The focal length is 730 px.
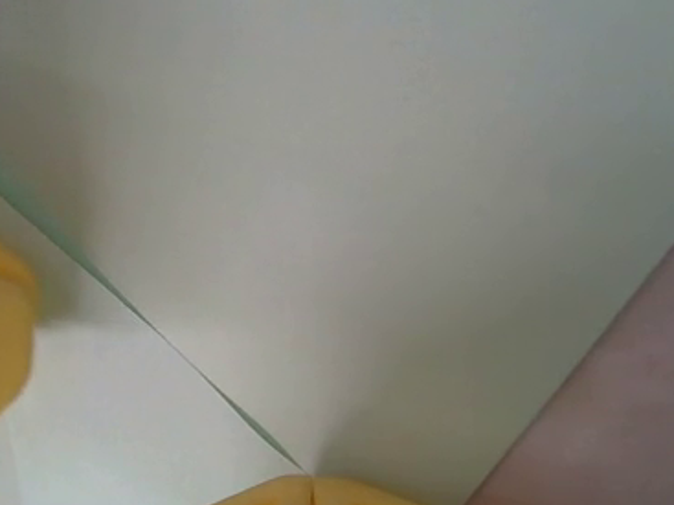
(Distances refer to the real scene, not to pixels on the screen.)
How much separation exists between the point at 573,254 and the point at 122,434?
7.0cm

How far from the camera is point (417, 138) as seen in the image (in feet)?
0.26

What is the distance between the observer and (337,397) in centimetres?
8.9

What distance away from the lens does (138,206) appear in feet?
0.32

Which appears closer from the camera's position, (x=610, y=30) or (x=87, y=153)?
(x=610, y=30)

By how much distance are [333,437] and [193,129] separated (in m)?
0.04

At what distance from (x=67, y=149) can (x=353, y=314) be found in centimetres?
4.9

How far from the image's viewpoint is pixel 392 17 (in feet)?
0.26

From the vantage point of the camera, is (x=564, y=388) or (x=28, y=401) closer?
(x=564, y=388)

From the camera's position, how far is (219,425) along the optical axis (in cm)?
9.8

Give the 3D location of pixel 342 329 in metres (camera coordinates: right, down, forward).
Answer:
(0.001, 0.009, 0.087)

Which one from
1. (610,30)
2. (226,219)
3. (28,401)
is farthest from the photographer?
(28,401)

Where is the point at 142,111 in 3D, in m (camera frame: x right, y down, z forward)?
(-0.026, -0.019, 0.096)

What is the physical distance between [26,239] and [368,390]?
5.9 cm

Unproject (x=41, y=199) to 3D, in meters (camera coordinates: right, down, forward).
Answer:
(-0.044, -0.008, 0.107)

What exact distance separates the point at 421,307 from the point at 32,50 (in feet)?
0.22

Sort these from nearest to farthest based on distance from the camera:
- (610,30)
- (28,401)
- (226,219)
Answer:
1. (610,30)
2. (226,219)
3. (28,401)

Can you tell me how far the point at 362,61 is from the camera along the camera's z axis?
0.266 ft

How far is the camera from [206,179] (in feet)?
0.30

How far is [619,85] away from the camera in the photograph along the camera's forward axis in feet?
0.23

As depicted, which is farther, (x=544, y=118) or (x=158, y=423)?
(x=158, y=423)

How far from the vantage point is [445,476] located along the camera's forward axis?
8.4 cm

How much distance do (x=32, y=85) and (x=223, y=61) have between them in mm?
34
